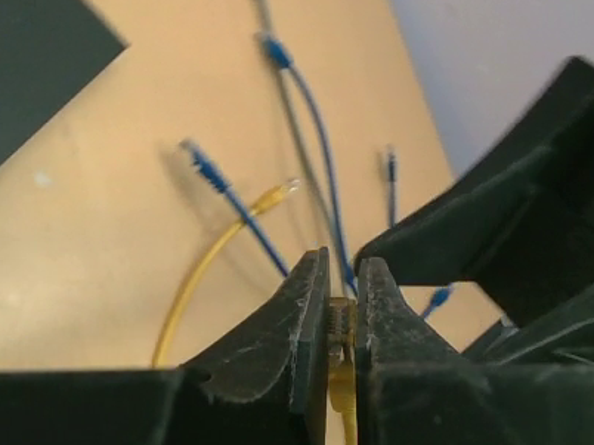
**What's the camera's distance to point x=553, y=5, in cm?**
74

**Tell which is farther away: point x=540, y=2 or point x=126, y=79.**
point x=540, y=2

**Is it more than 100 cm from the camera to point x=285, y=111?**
No.

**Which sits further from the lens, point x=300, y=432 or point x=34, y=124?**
point x=34, y=124

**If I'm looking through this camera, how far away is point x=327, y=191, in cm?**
54

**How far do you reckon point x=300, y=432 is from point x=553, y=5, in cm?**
81

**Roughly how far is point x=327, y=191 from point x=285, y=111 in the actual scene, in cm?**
8

